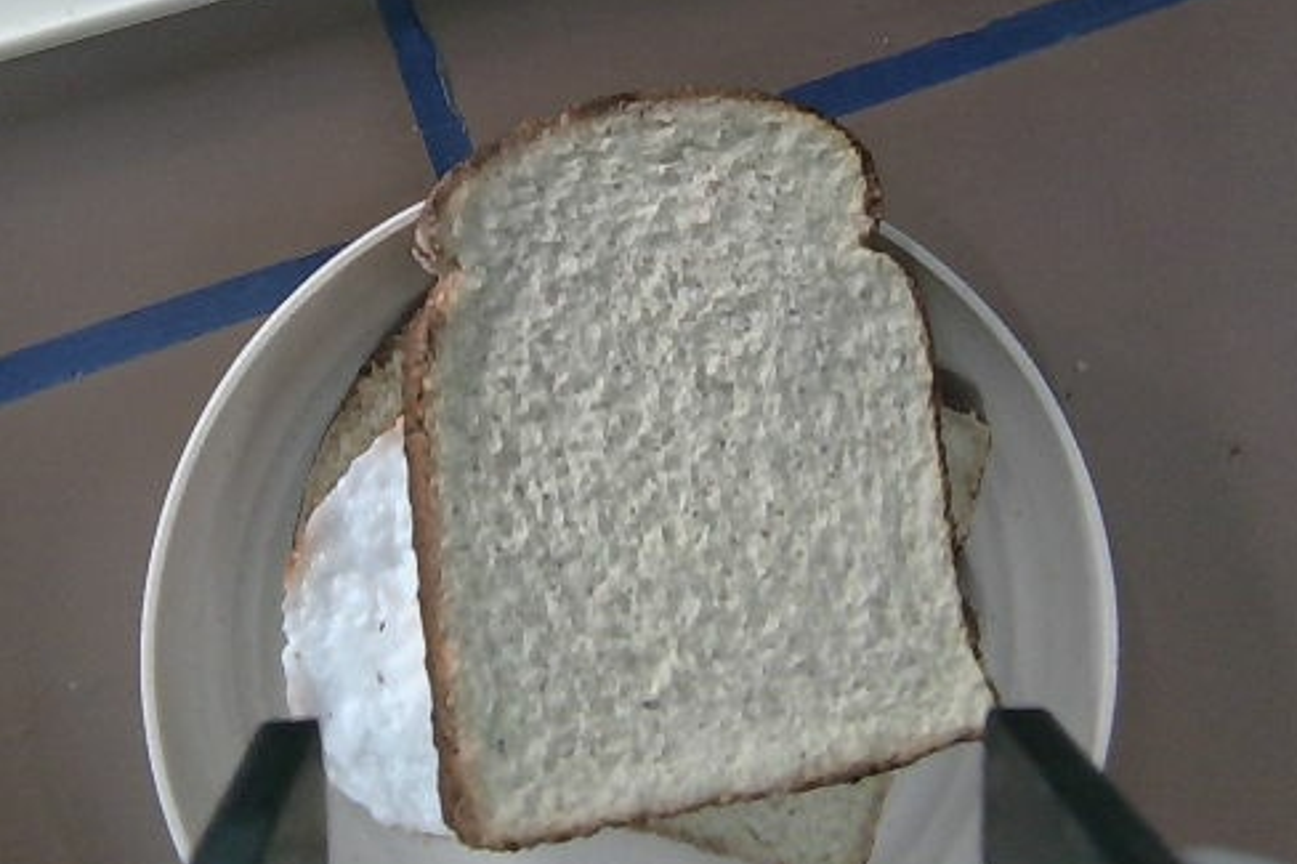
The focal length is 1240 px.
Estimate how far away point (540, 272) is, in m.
0.233
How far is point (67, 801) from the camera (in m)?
0.266
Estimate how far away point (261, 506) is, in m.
0.258
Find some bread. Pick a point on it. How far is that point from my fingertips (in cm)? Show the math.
Where the fingertips would meet: at (646, 753), depth ≈ 16.0 cm
Bread: at (676, 474), depth ≈ 23.4 cm
Ahead = object depth - fingertip depth = 23.4 - 16.0 = 7.4 cm
Right of the fingertips ≈ 1.1 cm
Down from the fingertips ≈ -2.6 cm
Distance = √(ahead² + right² + down²) = √(7.4² + 1.1² + (-2.6)²) = 7.9 cm
